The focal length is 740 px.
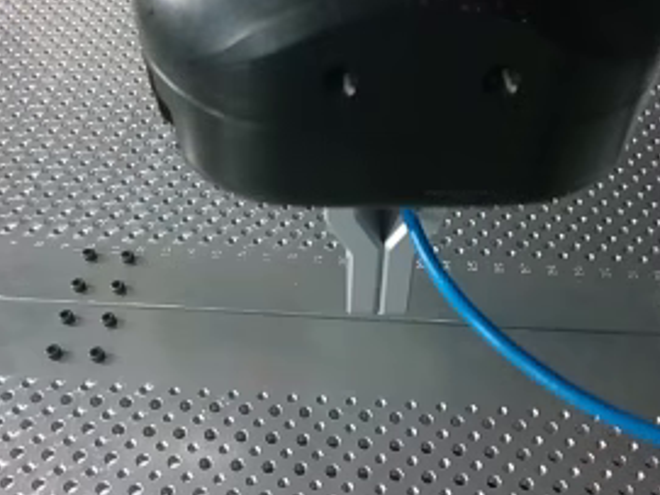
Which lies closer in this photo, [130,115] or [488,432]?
[488,432]

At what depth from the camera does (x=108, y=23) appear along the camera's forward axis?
78.8 centimetres

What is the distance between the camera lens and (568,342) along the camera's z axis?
1.725 ft

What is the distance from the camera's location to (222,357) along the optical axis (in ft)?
1.69

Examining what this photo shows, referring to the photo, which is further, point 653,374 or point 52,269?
point 52,269

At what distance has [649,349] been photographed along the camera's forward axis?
52.2 cm

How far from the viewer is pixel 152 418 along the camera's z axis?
1.579 ft

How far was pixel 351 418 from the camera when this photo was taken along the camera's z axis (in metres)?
0.48

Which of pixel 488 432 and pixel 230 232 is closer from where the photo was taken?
pixel 488 432

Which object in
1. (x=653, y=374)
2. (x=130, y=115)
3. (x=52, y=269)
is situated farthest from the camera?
(x=130, y=115)

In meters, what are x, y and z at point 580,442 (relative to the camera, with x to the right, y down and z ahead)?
(0.161, 0.125, 0.473)

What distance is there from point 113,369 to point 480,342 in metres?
0.26

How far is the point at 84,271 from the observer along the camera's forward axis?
0.56 meters

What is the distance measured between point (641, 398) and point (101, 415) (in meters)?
0.36

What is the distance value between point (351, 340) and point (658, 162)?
12.95 inches

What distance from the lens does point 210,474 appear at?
0.46m

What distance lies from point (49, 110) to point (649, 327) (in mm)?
546

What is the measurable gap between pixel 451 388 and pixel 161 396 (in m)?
0.20

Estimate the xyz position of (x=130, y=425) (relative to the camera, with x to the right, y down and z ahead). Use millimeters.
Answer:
(-130, 116, 477)

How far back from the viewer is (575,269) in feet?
1.87

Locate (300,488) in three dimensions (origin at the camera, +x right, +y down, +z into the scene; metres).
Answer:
(-0.018, 0.149, 0.452)

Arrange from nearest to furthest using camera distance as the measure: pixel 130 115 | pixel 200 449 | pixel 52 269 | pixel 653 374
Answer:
pixel 200 449 → pixel 653 374 → pixel 52 269 → pixel 130 115

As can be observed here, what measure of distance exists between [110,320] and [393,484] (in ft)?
0.76
